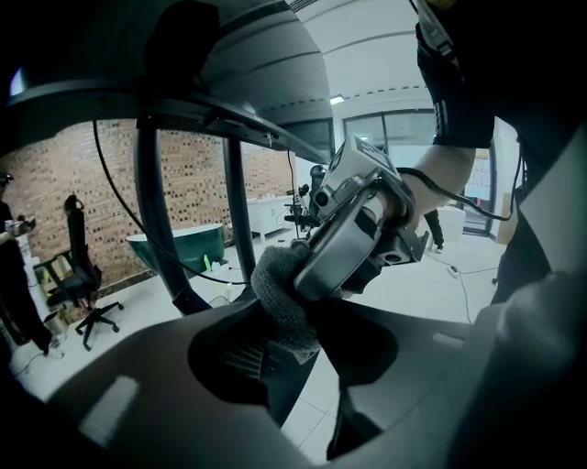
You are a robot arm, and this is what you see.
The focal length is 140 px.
In the real scene, the green tub @ (179, 246) and the small grey cloth @ (280, 298) are separated by 5.9 ft, point to point.
The segment joining point (181, 148) and point (280, 195) has a length of 7.3 ft.
The depth of the green tub @ (179, 246) is 4.3 ft.
In this image, the depth of point (263, 177) is roughly 9.3 ft.
Measured from the camera, point (181, 148) is 5.1 ft away.
When the small grey cloth @ (280, 298) and point (215, 271) are compared by camera distance, the farther is point (215, 271).
Between point (383, 193) and point (237, 163), the one lying at greater depth is point (237, 163).
Point (280, 195) lies at roughly 10.8 ft from the camera.
